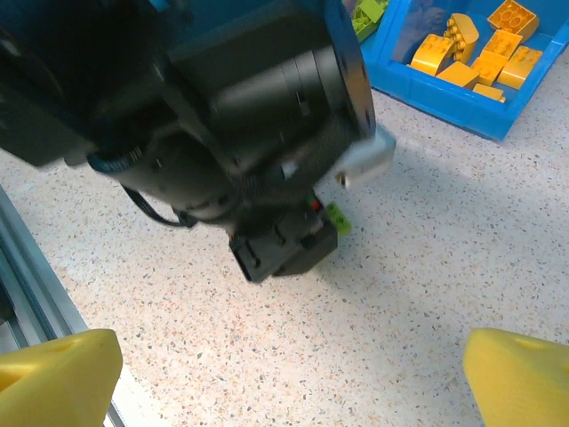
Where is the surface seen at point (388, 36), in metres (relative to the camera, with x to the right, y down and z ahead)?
(0.109, -0.191, 0.366)

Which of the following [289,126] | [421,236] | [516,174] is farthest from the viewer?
[516,174]

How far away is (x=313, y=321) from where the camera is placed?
30.8cm

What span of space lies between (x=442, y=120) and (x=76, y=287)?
1.446 ft

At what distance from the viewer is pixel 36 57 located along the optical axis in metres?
0.099

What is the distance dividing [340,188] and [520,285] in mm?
188

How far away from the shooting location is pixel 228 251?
0.352 meters

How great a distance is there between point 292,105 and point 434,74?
1.178 feet

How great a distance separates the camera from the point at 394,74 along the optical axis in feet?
1.237

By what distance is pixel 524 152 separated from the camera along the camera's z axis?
372mm

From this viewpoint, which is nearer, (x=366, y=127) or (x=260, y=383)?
(x=366, y=127)

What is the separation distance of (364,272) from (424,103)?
0.664 ft

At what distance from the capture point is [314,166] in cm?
12.8

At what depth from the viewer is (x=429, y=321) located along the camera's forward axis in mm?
298

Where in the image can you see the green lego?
(338, 215)

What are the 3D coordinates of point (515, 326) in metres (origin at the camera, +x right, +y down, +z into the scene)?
(0.192, 0.091, 0.289)

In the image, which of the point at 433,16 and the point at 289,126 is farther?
the point at 433,16

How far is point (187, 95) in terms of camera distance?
0.118 m
